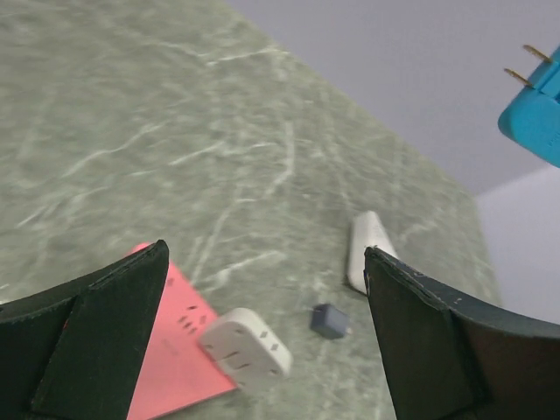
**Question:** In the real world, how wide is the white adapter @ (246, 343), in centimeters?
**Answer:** Somewhere near 6.5 centimeters.

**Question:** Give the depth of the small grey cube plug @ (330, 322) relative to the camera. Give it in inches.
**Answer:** Looks like 15.0 inches.

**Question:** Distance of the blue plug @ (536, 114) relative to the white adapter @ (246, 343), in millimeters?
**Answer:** roughly 229 millimeters

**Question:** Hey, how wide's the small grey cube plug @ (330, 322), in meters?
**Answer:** 0.047 meters wide.

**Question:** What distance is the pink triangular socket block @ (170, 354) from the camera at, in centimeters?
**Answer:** The depth is 25.2 centimeters.

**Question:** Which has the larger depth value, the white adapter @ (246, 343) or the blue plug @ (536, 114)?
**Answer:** the white adapter

